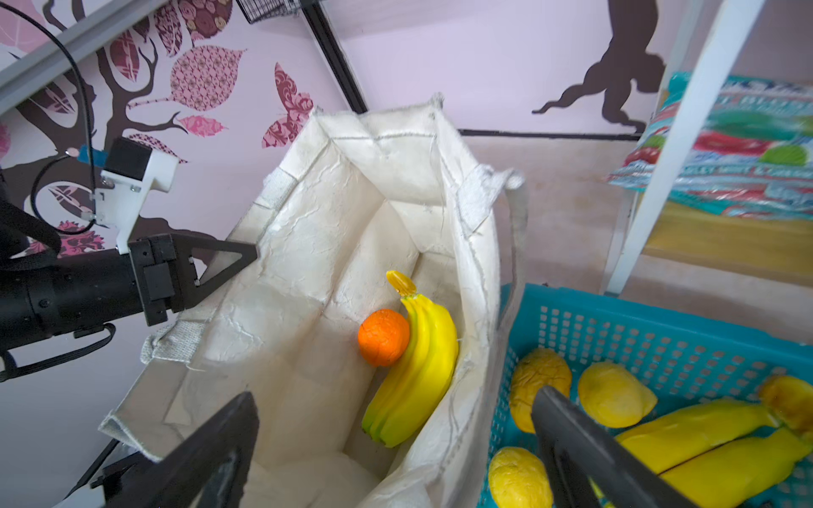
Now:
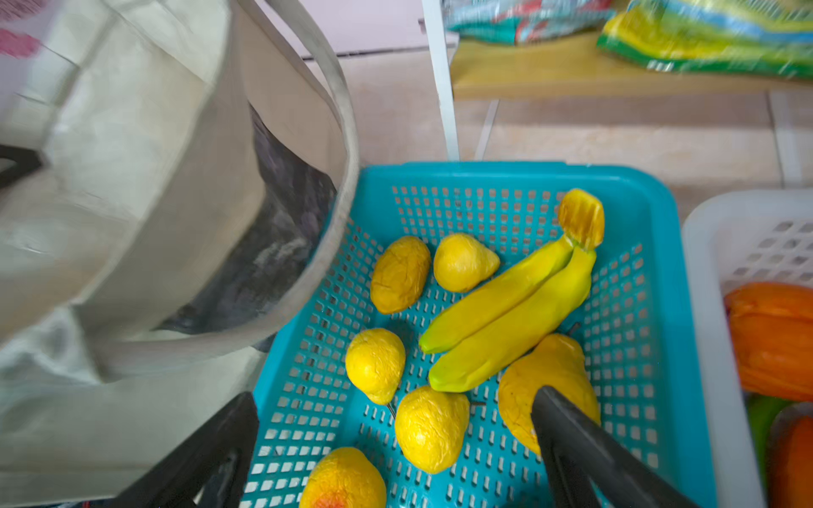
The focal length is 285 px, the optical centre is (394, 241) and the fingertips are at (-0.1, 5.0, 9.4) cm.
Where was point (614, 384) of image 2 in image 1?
out of view
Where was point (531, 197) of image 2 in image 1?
[716, 356]
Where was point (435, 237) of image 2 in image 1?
[575, 354]
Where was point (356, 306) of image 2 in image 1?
[495, 418]
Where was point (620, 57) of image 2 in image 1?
out of view
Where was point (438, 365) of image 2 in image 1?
out of view
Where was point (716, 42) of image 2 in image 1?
out of view
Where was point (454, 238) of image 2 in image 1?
[608, 369]
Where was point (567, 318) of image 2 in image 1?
[758, 495]
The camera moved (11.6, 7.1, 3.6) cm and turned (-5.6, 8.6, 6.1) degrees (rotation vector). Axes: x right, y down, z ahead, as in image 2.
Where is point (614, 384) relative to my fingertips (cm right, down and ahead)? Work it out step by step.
Same point in image 1: out of view, so can't triangulate
Depth ≈ 19.1 cm
Right of the camera ≈ 14.7 cm
Down from the camera ≈ 9.0 cm
Offset = (right, down, depth) - fingertips = (14.7, 9.0, 19.1) - (-0.1, 5.0, 9.4) = (14.8, 4.0, 9.7) cm
Between the fingers? no
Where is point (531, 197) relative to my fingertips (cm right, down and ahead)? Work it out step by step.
Same point in image 1: (716, 356)
Lens distortion: small
Without the rotation = (716, 356) rotated by (5.6, -8.6, -6.1) degrees = (633, 285)
Parallax in x = 633 - 531 = 102 px
Pixels from centre = 633 - 394 = 239 px
Depth = (focal length * move right - pixels from centre * move ahead) / parallax = (285 * 11.6 - 239 * 3.6) / 102 = (3306 - 860.4) / 102 = 2445.6 / 102 = 24.0 cm
Right of the camera ≈ 11.5 cm
Down from the camera ≈ -3.5 cm
Offset = (right, down, depth) - fingertips = (11.5, -3.5, 24.0) - (-0.1, 5.0, 9.4) = (11.6, -8.5, 14.6) cm
Between the fingers? no
